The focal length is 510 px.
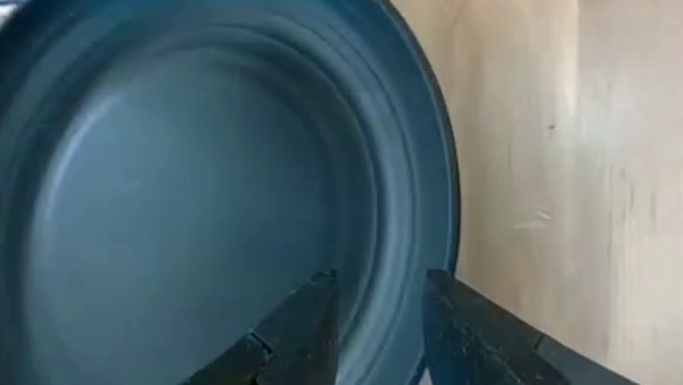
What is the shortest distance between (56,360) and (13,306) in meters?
0.027

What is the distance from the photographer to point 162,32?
0.189 metres

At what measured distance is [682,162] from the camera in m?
0.140

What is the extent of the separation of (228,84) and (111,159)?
0.178 ft

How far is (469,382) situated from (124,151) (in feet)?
0.520

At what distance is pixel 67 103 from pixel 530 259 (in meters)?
0.177

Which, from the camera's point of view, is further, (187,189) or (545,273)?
(187,189)

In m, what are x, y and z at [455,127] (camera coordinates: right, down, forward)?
(0.036, -0.020, 0.161)

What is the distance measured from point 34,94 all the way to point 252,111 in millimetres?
91

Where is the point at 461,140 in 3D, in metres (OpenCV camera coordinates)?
(0.037, -0.016, 0.159)

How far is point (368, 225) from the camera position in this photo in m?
0.156

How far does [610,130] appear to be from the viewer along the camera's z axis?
0.147m

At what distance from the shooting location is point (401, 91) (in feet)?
0.490

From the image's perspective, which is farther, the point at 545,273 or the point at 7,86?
the point at 7,86

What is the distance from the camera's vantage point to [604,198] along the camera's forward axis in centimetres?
14.4

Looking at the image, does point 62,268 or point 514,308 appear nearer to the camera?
point 514,308

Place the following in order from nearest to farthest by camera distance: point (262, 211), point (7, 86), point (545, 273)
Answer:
point (545, 273) → point (262, 211) → point (7, 86)

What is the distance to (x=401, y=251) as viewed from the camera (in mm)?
148

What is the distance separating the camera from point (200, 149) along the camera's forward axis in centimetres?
18.2

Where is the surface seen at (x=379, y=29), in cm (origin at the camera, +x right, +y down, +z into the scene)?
(1.1, -4.7, 15.0)

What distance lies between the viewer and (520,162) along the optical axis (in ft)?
0.502

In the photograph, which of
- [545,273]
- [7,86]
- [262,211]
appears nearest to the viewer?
[545,273]

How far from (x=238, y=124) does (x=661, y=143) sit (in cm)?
13.1
